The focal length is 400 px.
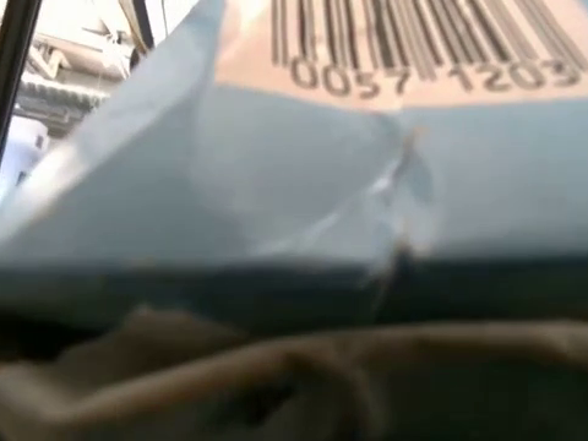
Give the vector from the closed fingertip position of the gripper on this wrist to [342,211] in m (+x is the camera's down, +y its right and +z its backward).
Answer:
(-0.021, -0.003, 0.052)

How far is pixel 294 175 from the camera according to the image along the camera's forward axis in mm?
61

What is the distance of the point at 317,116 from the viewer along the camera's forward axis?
2.57 inches

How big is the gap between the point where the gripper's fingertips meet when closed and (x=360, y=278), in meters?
0.057

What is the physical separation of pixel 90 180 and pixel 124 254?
1.4 centimetres

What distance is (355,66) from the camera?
0.236ft

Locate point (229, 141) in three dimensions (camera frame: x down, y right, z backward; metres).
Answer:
(-0.013, -0.010, -0.064)

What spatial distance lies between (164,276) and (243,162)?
2.1 cm

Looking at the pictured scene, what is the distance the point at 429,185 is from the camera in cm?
5.8

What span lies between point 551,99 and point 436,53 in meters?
0.021

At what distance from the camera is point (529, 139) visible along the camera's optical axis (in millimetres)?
62

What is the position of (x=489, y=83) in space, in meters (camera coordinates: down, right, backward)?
(-0.024, 0.034, -0.068)

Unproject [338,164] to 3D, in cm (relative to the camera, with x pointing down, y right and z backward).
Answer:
(-0.9, 0.7, -6.1)

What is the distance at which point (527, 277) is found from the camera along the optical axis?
0.171ft

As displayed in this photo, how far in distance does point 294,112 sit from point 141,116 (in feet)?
0.084

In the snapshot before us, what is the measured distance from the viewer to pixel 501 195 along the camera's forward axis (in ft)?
0.185

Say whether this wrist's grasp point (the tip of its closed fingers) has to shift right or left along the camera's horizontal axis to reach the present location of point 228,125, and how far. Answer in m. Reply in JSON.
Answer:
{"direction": "left", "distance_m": 0.020}

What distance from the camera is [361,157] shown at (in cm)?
6.1

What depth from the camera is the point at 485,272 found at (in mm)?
52

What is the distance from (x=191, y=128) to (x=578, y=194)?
2.30 inches

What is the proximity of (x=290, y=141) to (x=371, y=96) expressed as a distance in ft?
0.055
